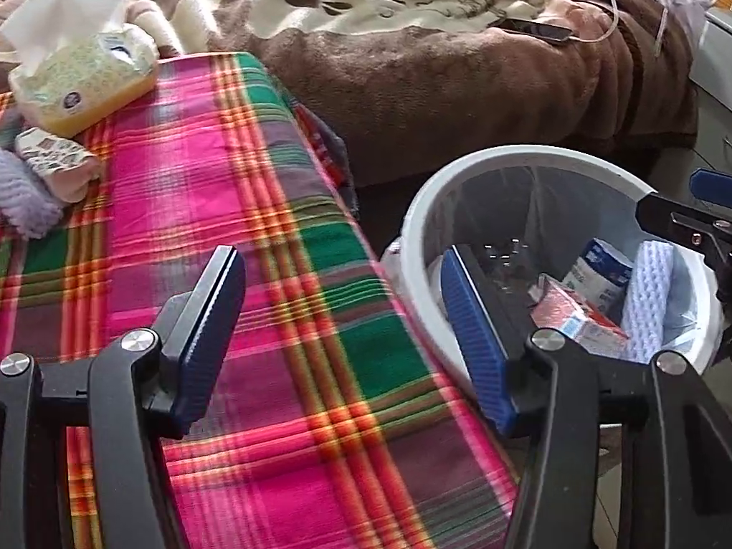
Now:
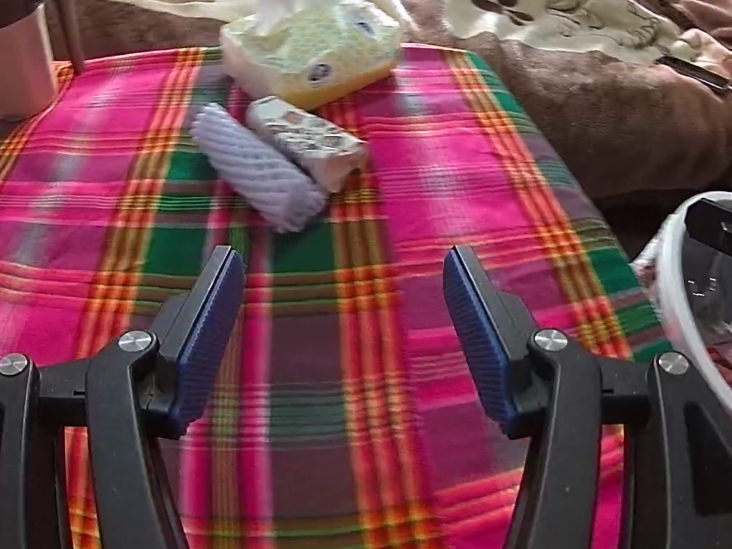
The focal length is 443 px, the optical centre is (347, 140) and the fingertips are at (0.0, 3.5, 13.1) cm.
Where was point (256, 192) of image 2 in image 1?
[6, 210]
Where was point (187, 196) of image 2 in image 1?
out of view
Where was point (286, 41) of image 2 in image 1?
[50, 77]
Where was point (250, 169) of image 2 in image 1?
[4, 191]
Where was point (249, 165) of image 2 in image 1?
[4, 188]
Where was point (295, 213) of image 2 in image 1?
[36, 223]
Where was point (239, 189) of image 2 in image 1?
[0, 209]
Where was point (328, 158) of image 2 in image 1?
[55, 173]
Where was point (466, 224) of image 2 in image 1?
[180, 216]
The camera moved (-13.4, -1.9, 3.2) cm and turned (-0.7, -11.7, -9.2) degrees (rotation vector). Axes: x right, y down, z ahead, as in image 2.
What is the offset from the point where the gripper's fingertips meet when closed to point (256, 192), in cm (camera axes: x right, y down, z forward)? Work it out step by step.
Same point in image 1: (6, 210)
Lens distortion: too large to triangulate
Depth ≈ 24.7 cm
Right of the camera ≈ -5.2 cm
Down from the camera ≈ 3.0 cm
Offset = (right, down, depth) - fingertips = (-5.2, 3.0, 24.7) - (0.0, 3.5, 13.1) = (-5.2, -0.5, 11.6) cm
If I closed now, would that point be between the fingertips? no
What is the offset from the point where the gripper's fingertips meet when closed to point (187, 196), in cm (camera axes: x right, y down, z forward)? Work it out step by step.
Same point in image 1: out of view, so can't triangulate
Depth ≈ 27.4 cm
Right of the camera ≈ -10.4 cm
Down from the camera ≈ 3.7 cm
Offset = (right, down, depth) - fingertips = (-10.4, 3.7, 27.4) - (0.0, 3.5, 13.1) = (-10.4, 0.2, 14.3) cm
If I closed now, would that point be between the fingertips? no
